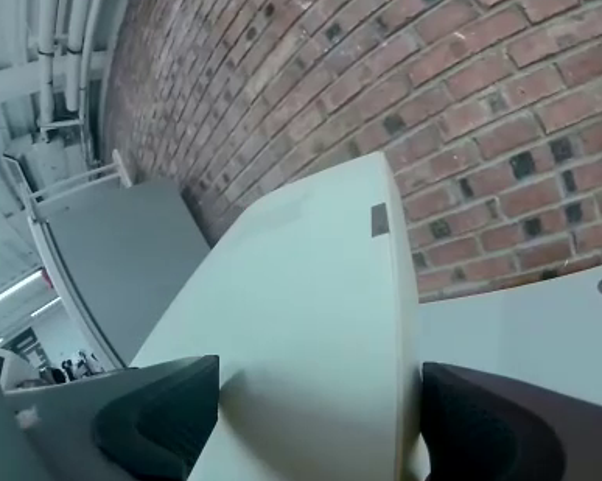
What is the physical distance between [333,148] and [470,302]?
464 millimetres

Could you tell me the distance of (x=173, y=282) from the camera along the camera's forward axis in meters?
0.80

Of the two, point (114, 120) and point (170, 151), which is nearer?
point (170, 151)

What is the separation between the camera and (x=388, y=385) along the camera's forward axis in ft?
0.19

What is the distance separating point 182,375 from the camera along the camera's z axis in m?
0.06

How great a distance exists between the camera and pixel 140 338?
2.158 ft

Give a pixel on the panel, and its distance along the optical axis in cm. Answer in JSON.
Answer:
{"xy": [310, 375], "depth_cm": 7.4}

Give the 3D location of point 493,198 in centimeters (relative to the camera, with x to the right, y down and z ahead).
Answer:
(35.8, -8.4, 35.8)

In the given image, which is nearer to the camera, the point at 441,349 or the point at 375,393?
the point at 375,393

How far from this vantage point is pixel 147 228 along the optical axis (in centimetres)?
78.7

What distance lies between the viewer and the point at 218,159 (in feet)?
2.58

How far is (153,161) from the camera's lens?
43.97 inches

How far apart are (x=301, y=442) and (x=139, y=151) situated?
5.196 feet

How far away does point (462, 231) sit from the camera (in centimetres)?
41.7

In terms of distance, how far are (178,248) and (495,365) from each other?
977mm

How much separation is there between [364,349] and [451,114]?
457 mm

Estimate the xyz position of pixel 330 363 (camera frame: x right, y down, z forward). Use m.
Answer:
(0.010, 0.042, 0.074)

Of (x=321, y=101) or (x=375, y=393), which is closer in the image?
(x=375, y=393)
